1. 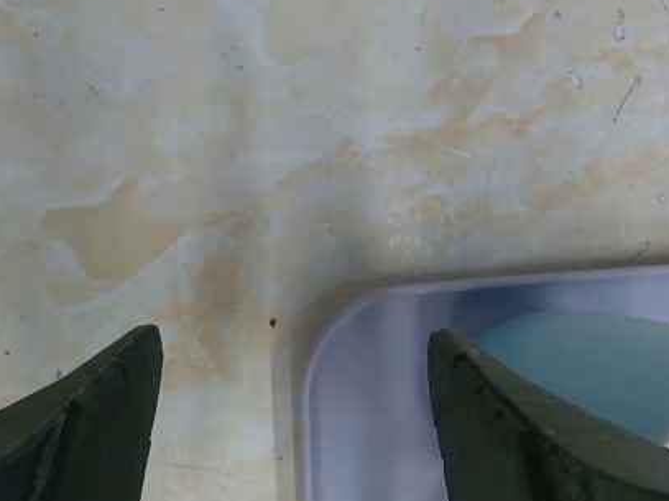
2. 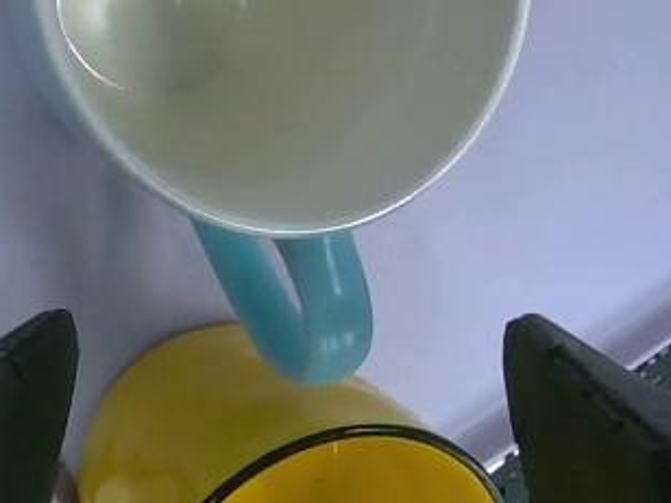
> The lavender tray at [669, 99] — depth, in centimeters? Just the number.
29.8
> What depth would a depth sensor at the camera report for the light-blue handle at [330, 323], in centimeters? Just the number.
15.0
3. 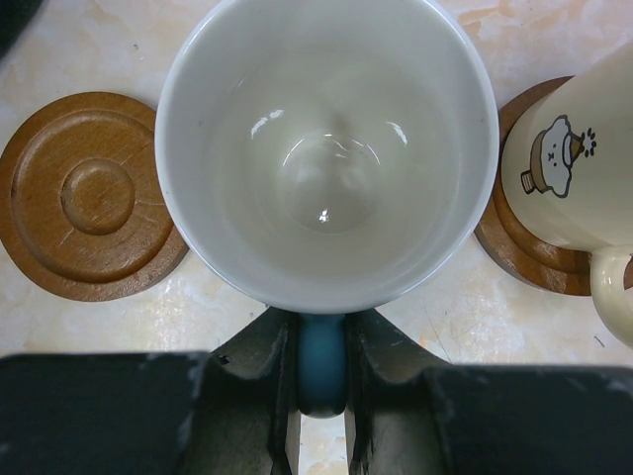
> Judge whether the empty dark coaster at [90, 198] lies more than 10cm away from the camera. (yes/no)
Yes.
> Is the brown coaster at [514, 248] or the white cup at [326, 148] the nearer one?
white cup
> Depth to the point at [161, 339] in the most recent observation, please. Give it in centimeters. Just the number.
20.6
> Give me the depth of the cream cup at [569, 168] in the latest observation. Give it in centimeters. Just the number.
13.4
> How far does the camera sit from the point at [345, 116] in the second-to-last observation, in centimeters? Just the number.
16.6
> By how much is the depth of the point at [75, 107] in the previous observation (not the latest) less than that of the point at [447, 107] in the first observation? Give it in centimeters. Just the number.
10.6
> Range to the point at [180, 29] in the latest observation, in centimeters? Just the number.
21.1
